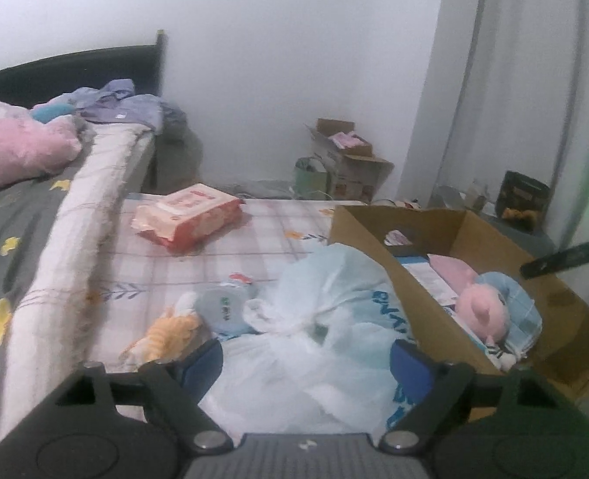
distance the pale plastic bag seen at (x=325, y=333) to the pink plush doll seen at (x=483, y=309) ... 0.241 meters
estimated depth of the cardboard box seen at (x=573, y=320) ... 0.340 meters
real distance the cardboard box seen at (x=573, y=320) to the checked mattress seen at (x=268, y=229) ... 0.562 meters
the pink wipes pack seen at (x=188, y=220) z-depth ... 0.505 meters
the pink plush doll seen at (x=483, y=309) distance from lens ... 0.355 meters
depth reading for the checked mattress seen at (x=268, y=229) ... 0.622 meters
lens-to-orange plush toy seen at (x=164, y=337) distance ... 0.293 meters
